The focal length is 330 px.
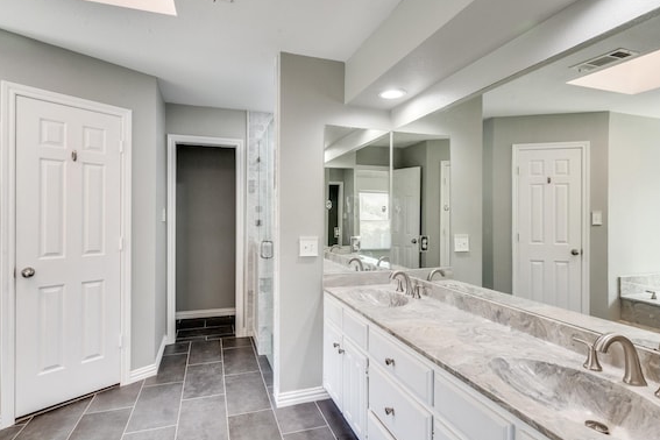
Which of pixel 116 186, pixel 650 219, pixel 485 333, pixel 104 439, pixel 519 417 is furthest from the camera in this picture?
pixel 116 186

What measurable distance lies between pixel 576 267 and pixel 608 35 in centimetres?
87

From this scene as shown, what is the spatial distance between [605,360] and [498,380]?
0.43 metres

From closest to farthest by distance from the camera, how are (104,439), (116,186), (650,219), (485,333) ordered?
(650,219) → (485,333) → (104,439) → (116,186)

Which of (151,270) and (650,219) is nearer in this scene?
(650,219)

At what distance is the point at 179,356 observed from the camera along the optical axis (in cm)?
318

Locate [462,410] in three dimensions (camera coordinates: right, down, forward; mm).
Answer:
(433, 621, 1112)

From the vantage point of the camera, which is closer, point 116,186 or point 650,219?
point 650,219

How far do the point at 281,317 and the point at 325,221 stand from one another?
0.76 m

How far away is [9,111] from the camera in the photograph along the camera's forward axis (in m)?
2.06

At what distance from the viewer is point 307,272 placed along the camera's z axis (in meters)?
2.43

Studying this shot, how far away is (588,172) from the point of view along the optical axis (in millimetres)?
1332

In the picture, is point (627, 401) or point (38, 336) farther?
point (38, 336)

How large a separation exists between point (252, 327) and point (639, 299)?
3341 millimetres

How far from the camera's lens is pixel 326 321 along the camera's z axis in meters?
2.39

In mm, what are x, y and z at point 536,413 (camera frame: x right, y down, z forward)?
(526, 495, 873)

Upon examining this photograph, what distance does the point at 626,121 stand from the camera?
4.08 ft

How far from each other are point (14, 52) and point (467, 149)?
2895mm

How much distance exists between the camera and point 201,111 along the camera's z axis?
11.6 ft

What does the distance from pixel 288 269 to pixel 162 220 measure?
5.37 feet

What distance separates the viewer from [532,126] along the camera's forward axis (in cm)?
150

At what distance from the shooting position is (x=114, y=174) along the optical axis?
2550 mm

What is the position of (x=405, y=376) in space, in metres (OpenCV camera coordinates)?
(0.32, 0.66, 1.43)
